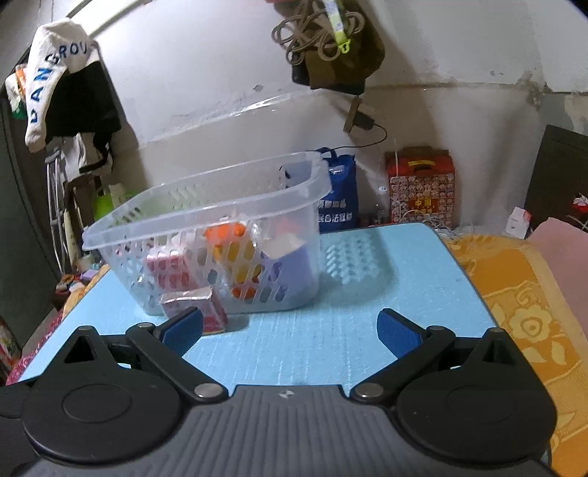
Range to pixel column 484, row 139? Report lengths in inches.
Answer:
31 in
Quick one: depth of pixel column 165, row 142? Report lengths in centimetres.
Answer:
103 cm
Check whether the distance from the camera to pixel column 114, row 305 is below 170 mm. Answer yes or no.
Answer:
no
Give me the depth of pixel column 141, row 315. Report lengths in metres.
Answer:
0.31 m
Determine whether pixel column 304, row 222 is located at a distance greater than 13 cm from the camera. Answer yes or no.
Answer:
yes
